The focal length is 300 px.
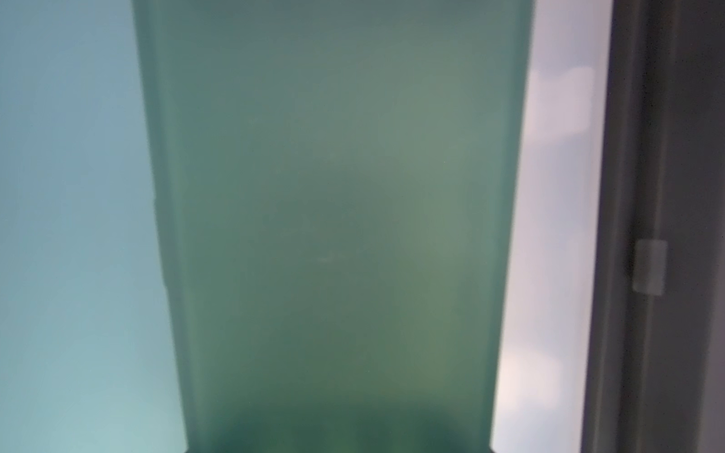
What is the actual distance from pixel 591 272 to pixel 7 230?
231 millimetres

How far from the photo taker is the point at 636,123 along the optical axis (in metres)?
0.134

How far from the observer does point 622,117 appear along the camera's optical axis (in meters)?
0.135

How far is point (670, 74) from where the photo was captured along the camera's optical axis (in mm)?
125

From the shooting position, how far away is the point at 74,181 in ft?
0.326

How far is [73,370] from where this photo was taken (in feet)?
0.334

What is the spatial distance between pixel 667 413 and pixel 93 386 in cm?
22.7

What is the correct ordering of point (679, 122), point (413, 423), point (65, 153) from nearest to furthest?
point (413, 423), point (65, 153), point (679, 122)

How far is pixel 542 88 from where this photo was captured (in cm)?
13.5

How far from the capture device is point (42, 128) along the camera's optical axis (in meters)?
0.098

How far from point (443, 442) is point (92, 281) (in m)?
0.123

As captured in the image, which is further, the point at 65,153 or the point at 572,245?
the point at 572,245

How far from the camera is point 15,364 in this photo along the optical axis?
99 millimetres

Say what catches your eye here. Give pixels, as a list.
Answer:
- green pencil case (331, 203)

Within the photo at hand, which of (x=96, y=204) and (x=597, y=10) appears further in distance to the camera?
(x=597, y=10)

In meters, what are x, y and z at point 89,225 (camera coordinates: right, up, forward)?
(-0.096, 0.000, 0.100)

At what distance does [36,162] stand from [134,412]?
90 mm

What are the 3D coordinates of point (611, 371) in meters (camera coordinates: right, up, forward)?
(0.112, -0.062, 0.141)
